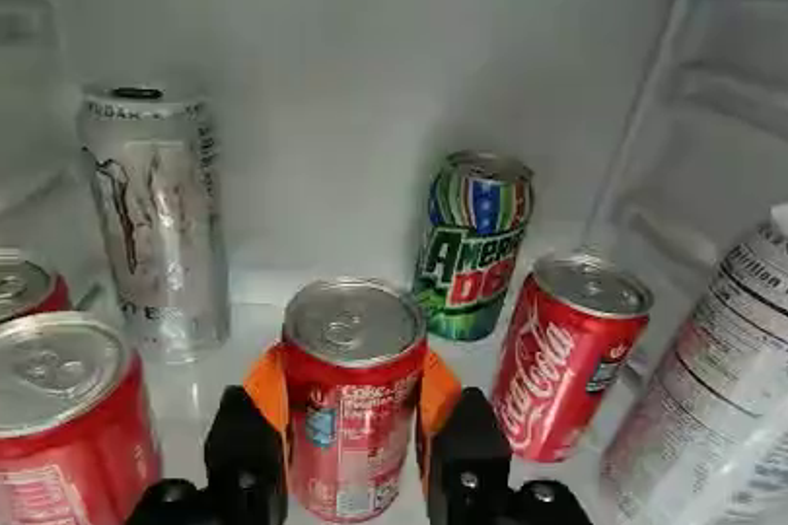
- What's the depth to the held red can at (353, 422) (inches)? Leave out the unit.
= 6.1
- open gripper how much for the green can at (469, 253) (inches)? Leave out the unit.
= 2.3
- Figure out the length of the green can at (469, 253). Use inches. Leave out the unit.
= 4.8
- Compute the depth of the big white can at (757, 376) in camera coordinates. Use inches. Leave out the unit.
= 6.3
